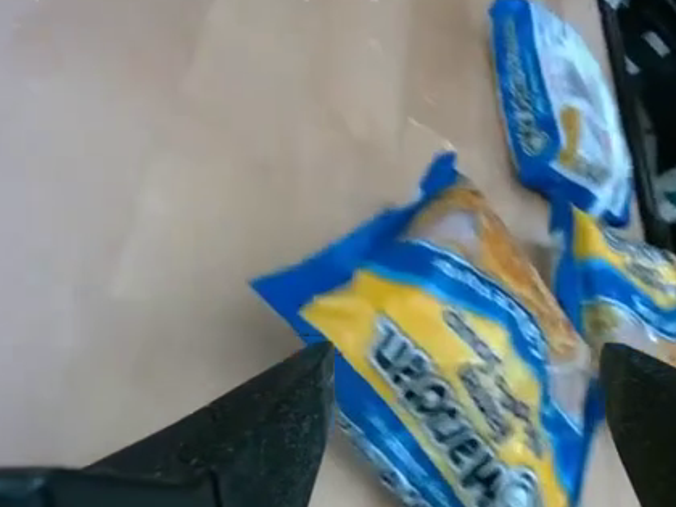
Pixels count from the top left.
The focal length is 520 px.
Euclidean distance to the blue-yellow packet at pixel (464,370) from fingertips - 5.8 cm
